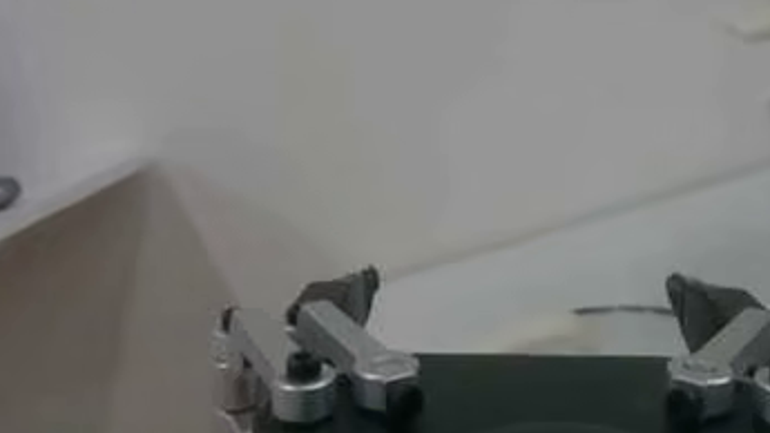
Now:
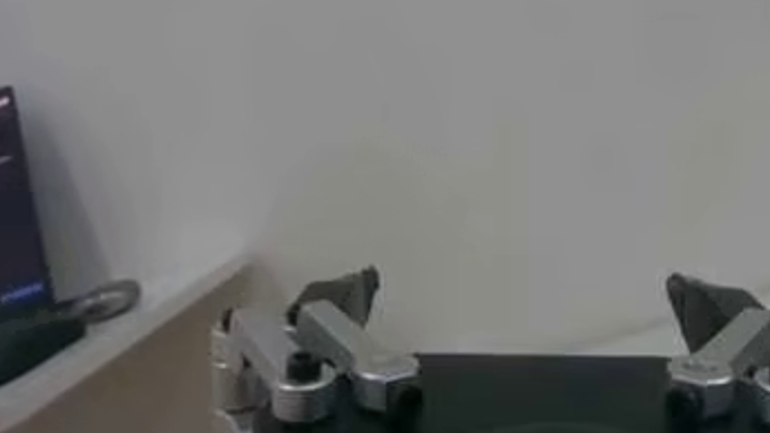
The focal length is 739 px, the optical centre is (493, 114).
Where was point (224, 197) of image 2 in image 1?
[115, 100]
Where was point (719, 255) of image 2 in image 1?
[613, 162]
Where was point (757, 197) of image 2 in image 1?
[651, 105]
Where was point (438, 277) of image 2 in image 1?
[337, 183]
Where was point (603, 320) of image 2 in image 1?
[500, 225]
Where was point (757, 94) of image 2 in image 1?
[655, 3]
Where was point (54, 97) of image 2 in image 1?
out of view
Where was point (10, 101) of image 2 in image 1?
out of view
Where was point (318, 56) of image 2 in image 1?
out of view
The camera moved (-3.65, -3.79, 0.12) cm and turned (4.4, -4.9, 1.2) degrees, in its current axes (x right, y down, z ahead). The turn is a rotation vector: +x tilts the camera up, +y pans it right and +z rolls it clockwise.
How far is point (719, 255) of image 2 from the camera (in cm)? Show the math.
Same point in image 1: (613, 162)
Lens distortion: small
Corrected for the turn = (613, 162) rotated by (-4.4, 4.9, -1.2) degrees = (682, 218)
Parallax in x = 682 - 719 = -37 px
Pixels from centre = 682 - 493 = 189 px
Depth = (focal length × move right - pixels from centre × move ahead) / parallax = (739 × (-3.65) - 189 × 0.12) / (-37) = (-2697.35 - 22.68) / (-37) = -2720.03 / (-37) = 73.5 cm
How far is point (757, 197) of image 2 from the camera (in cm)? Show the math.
Same point in image 1: (651, 105)
Lens distortion: small
Corrected for the turn = (651, 105) rotated by (-4.4, 4.9, -1.2) degrees = (719, 158)
Parallax in y = 158 - 197 = -39 px
Pixels from centre = 158 - 114 = 44 px
Depth = (focal length × move down - pixels from centre × move ahead) / parallax = (739 × (-3.79) - 44 × 0.12) / (-39) = (-2800.81 - 5.28) / (-39) = -2806.09 / (-39) = 72.0 cm
